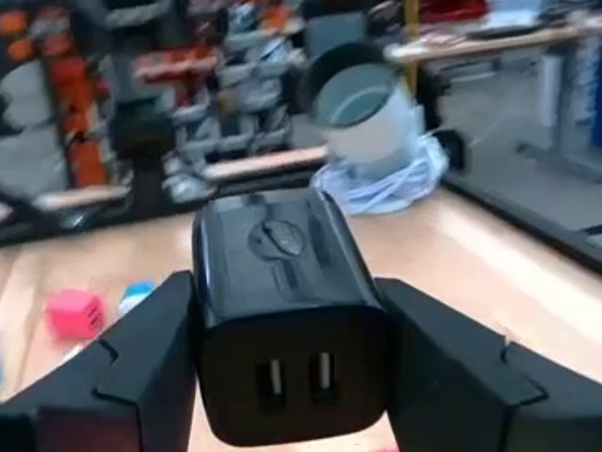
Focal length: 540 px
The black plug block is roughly 3.0 cm across.
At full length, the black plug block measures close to 4.9 cm.
